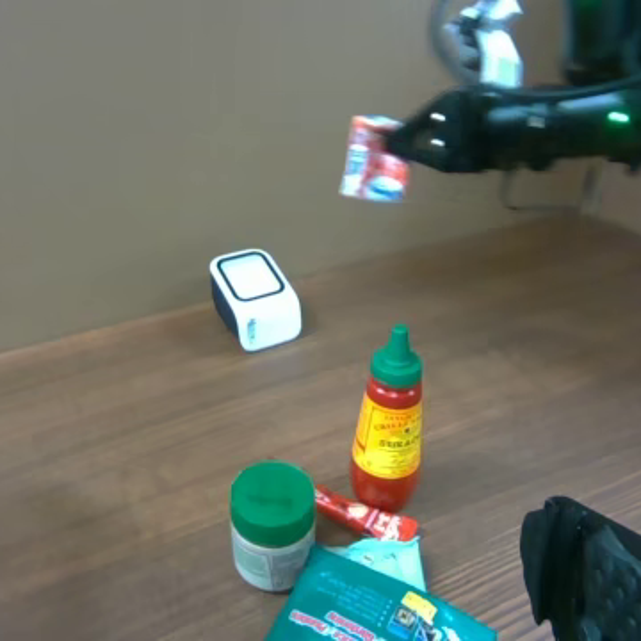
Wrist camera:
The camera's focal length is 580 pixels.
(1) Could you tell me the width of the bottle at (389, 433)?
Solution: 5.0 centimetres.
